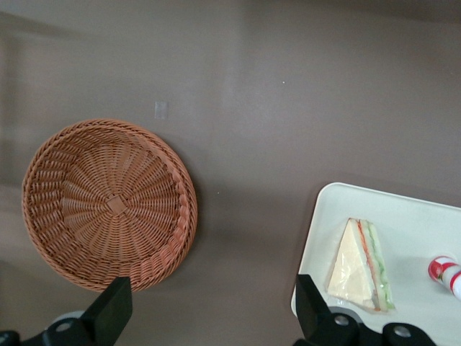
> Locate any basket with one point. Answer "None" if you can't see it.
[109, 202]
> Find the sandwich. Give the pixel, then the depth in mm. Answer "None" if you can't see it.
[359, 262], 470mm
